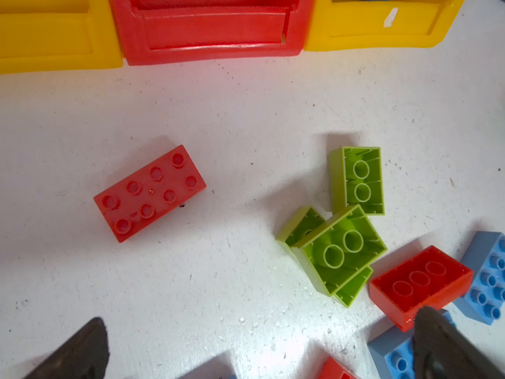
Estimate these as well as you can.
**Question:** Printed on a clear overhead transparency and flipped over, which side of the blue lego at x=497, y=263 would the lime-green plastic brick at x=355, y=162 show up on, right or left?
**Answer:** Right

**Question:** If I'm facing the camera, should I look to my right or left of the lime-green plastic brick at x=355, y=162 to find the blue lego at x=497, y=263?
**Answer:** Left

**Question:** If you cut the photo in half but wanted to keep the red lego at x=143, y=198, which half would you throw away, right or left?
**Answer:** Right

